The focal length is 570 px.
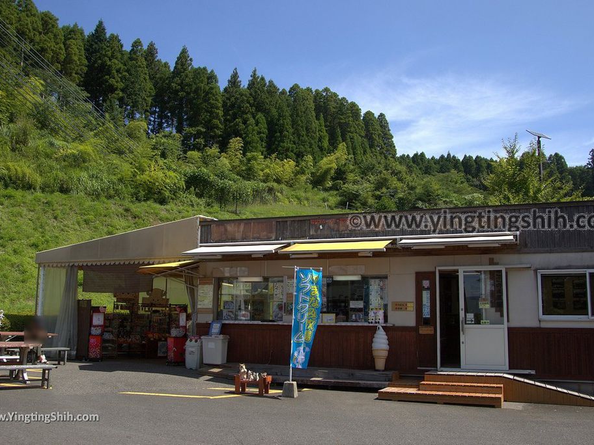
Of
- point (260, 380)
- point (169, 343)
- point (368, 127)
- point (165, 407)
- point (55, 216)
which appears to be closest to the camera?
point (165, 407)

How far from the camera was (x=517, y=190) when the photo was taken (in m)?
29.1

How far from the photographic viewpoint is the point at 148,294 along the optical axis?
58.7 feet

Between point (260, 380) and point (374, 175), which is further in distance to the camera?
point (374, 175)

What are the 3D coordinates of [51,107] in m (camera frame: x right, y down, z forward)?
(-19.17, -9.02, 43.86)

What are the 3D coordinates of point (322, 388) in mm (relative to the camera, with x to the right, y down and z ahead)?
(527, 3485, 11889)

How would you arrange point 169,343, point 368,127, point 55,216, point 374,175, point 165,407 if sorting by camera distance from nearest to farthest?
point 165,407 → point 169,343 → point 55,216 → point 374,175 → point 368,127

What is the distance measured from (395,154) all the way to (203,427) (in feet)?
232

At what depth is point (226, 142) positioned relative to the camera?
57834 millimetres

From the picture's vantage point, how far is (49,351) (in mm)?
16503

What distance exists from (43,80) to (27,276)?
98.3 ft

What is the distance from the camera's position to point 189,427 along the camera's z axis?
708 cm

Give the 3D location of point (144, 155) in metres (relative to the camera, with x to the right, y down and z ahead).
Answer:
(-11.66, -5.15, 43.01)

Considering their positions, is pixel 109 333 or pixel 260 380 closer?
pixel 260 380

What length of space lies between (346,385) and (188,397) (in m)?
3.36

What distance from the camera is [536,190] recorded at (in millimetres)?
28439

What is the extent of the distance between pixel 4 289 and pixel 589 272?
65.2ft

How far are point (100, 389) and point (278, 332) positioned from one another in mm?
4230

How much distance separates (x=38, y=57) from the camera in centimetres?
5029

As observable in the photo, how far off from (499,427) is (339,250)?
526 cm

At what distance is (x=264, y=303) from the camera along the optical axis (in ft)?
45.0

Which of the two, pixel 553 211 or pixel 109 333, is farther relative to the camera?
pixel 109 333

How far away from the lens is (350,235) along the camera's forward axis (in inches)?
514
